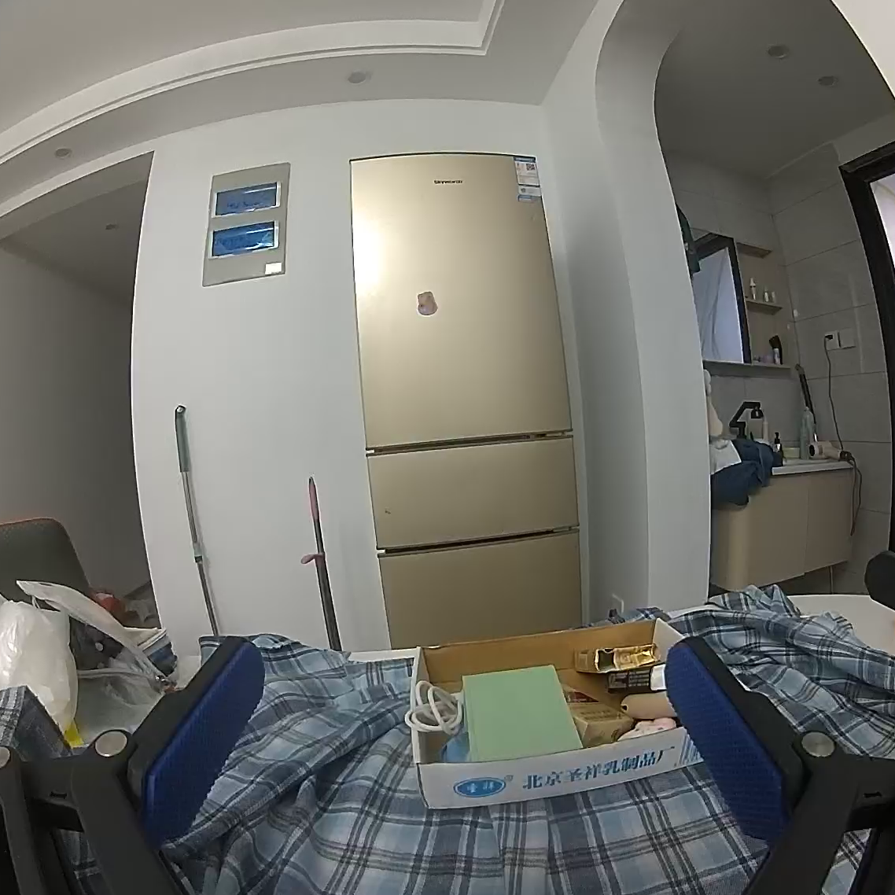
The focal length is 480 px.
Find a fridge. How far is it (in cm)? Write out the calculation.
Position in the image: (459, 329)
Endpoints: (363, 404), (566, 388)
Apparent size = sqrt((566 - 363)**2 + (404 - 388)**2) = 204 px
Real size ~ 51.1 cm
Distance from the camera = focal length * real size / apparent size = 480 * 51.1 / 204 = 120.2 cm
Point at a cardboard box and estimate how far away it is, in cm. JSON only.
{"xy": [546, 775], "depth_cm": 26.0}
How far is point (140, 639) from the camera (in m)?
0.451
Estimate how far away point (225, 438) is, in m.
1.557
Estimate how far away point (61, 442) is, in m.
2.308
